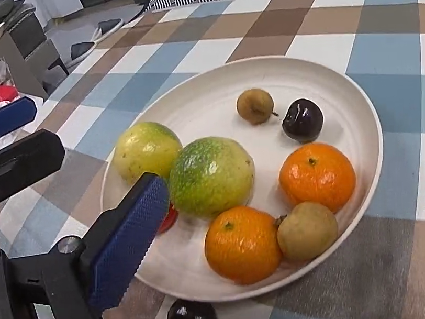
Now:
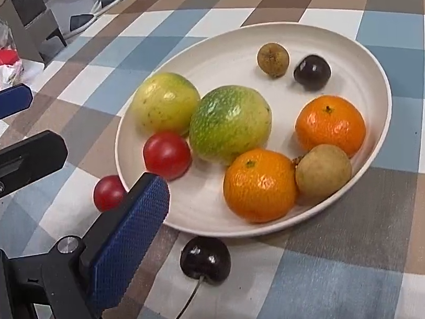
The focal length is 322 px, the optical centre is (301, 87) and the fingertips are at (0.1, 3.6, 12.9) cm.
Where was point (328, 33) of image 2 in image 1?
[315, 67]
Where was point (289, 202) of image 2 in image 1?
[272, 265]
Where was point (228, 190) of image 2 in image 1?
[209, 252]
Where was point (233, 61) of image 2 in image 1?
[217, 102]
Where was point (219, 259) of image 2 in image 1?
out of view
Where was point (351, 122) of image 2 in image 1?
[337, 173]
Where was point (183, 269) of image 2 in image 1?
out of view
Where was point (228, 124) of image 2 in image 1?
[204, 183]
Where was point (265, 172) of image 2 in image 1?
[244, 235]
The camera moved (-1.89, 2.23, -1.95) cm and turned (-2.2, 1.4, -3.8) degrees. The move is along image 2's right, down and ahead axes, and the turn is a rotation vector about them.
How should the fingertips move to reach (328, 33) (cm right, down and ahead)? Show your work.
Same point in image 1: (315, 67)
Lens distortion: small
With the camera's turn undone = (315, 67) rotated by (2.2, -1.4, 3.8) degrees = (309, 55)
Parallax in y = 55 - 33 = 22 px
Pixels from centre = 55 - 87 = -32 px
Depth = (focal length * move down - pixels from centre * move ahead) / parallax = (322 * 2.23 - (-32) * (-1.95)) / 22 = (718.06 - 62.4) / 22 = 655.66 / 22 = 29.8 cm
Right of the camera = (x - centre x) * depth / focal length = (328 - 301) * 29.8 / 322 = 2.5 cm
Down from the camera = (y - centre y) * depth / focal length = (33 - 87) * 29.8 / 322 = -5.0 cm
Offset = (right, down, depth) - fingertips = (2.5, -5.0, 29.8) - (0.1, 3.6, 12.9) = (2.4, -8.6, 16.9) cm
Between the fingers? no
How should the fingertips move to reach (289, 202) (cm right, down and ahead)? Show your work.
Same point in image 1: (272, 265)
Lens distortion: too large to triangulate
Estimated depth ≈ 18.0 cm
Right of the camera ≈ -0.7 cm
Down from the camera ≈ 6.7 cm
Offset = (right, down, depth) - fingertips = (-0.7, 6.7, 18.0) - (0.1, 3.6, 12.9) = (-0.8, 3.1, 5.1) cm
Between the fingers? no
